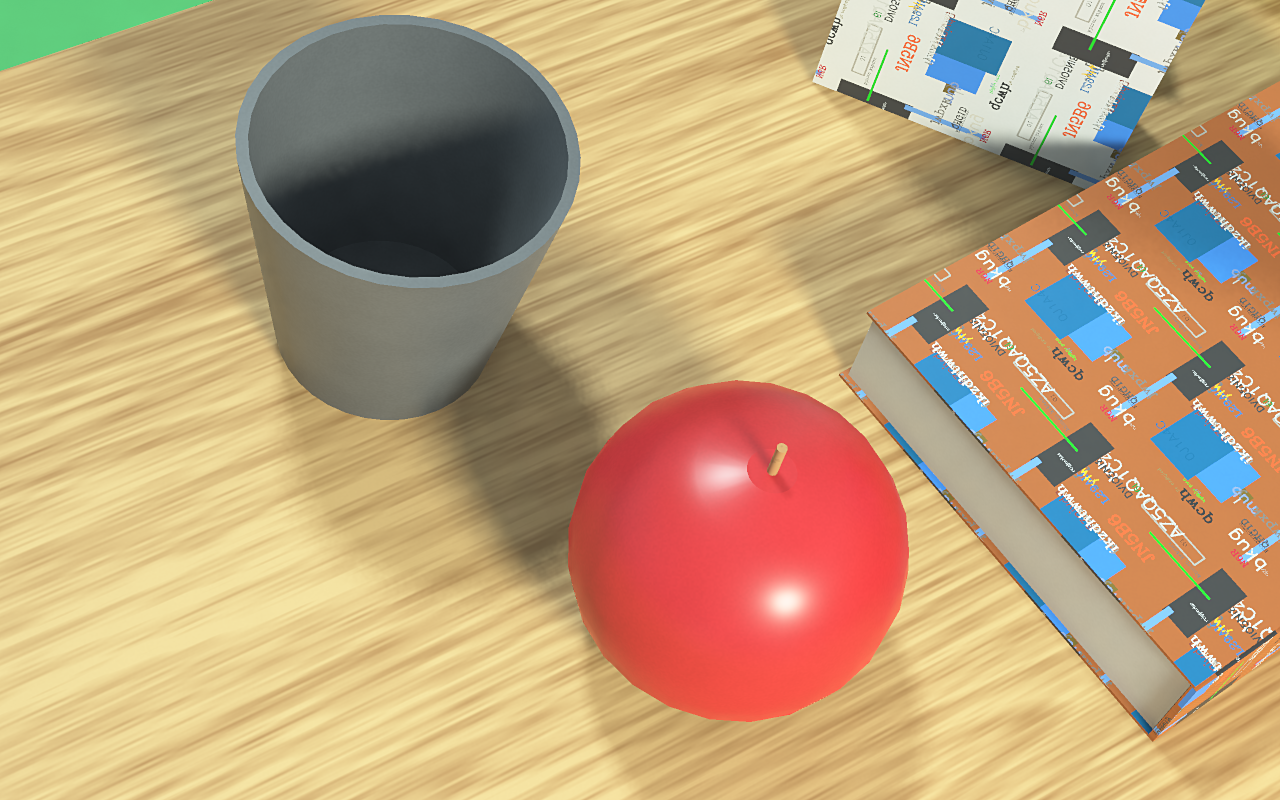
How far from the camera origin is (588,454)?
23.89 inches

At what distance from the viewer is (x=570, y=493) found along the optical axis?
0.600 metres

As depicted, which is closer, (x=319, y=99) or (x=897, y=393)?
(x=319, y=99)

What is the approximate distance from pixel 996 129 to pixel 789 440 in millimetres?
186

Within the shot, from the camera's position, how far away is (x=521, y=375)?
2.022 feet

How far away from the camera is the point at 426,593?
0.577m

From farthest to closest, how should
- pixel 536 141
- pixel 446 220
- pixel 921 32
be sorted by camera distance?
pixel 921 32
pixel 446 220
pixel 536 141

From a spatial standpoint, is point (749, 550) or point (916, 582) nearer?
point (749, 550)

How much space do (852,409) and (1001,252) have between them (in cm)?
5.9

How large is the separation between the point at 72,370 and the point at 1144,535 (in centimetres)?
27.7

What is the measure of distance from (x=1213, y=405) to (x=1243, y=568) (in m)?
0.049

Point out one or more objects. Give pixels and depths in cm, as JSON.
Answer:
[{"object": "cup", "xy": [400, 196], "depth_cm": 61.5}]

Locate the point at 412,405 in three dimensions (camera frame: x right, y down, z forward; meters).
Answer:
(-0.059, 0.001, 0.595)

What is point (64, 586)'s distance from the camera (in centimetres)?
56.1

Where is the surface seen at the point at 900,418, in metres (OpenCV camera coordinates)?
(0.070, 0.005, 0.622)

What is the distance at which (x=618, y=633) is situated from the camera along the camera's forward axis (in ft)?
1.745

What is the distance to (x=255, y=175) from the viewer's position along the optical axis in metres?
0.554

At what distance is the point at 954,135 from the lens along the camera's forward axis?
0.686m
